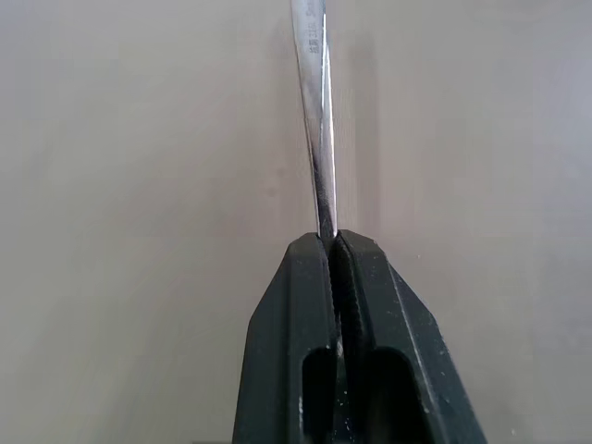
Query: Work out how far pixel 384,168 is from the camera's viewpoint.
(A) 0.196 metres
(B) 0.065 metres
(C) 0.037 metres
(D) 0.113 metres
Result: (D)
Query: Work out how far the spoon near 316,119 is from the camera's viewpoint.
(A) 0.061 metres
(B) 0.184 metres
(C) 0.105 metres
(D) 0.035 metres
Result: (C)
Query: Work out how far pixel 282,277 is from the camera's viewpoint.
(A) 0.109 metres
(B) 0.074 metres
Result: (B)
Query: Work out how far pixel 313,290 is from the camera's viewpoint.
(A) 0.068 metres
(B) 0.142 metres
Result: (A)
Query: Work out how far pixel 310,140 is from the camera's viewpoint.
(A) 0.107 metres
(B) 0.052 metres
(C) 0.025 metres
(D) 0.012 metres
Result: (A)
